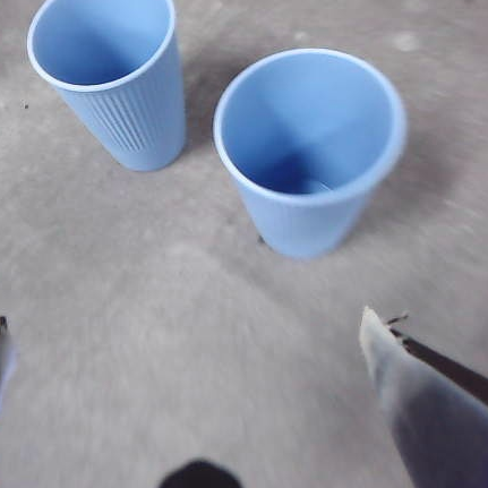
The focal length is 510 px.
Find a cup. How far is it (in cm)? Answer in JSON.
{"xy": [101, 37], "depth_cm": 31.7}
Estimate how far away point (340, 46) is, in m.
0.370
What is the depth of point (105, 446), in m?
0.294
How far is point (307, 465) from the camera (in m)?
0.272
